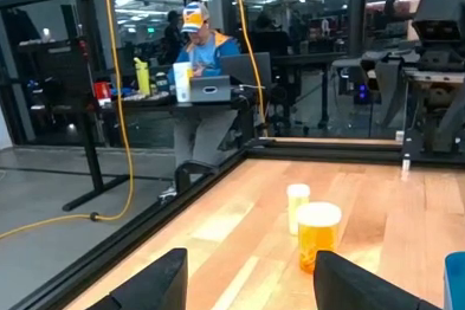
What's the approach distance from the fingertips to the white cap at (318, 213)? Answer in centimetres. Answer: 26.7
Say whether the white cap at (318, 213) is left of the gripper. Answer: No
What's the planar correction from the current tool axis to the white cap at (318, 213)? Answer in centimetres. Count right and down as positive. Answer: [9.1, 8.8]
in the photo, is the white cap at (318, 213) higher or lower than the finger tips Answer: Higher
